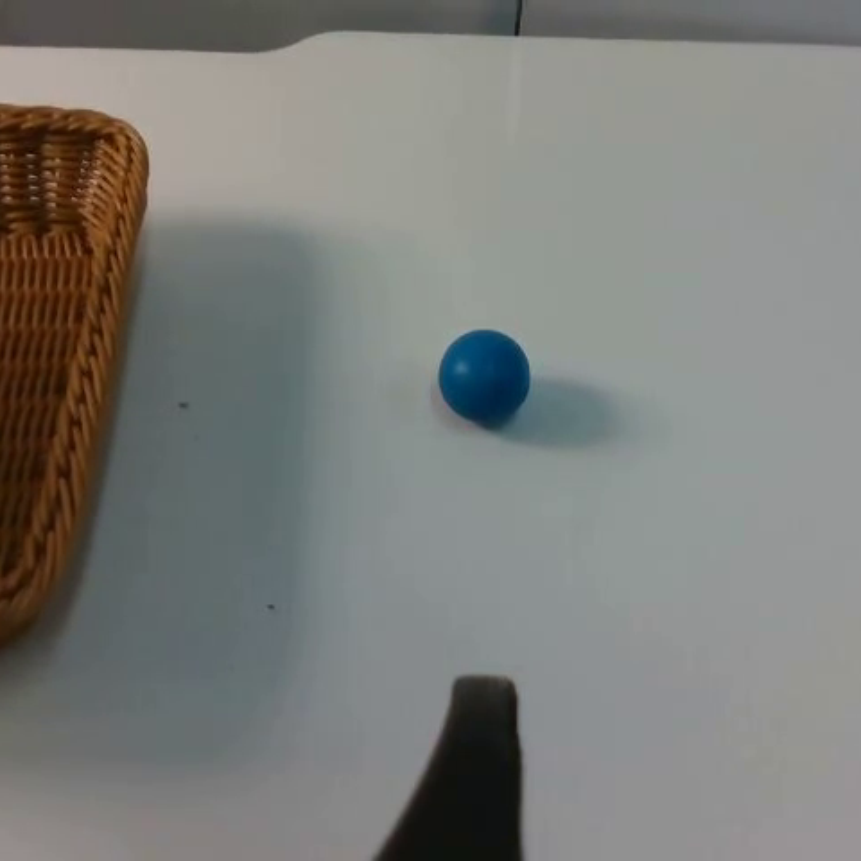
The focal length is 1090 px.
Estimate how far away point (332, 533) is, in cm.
48.2
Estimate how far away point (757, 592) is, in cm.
47.3
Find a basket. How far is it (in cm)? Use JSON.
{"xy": [110, 271], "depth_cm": 48.6}
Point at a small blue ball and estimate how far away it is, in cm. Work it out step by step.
Location: (483, 375)
Edges: (466, 421), (502, 333)
Size in the image = √((502 - 466)² + (421 - 333)²) = 95 px
True size ≈ 4.4 cm
Distance = focal length × true size / size in the image = 1090 × 4.4 / 95 = 50.5 cm
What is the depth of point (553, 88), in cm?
70.4
